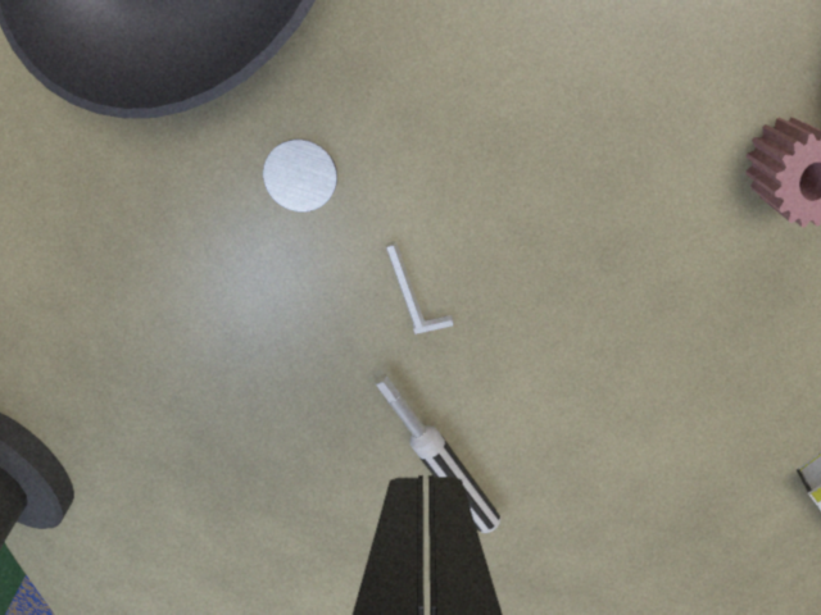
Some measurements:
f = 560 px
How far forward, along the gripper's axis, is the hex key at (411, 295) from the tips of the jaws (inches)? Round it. 4 inches
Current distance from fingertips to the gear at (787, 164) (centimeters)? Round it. 14 centimeters
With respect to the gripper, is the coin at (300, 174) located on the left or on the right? left
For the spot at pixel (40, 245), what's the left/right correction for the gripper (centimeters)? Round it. 16 centimeters left
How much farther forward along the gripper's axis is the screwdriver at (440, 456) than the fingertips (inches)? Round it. 4 inches
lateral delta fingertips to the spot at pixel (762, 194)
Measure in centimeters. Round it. 11 centimeters right
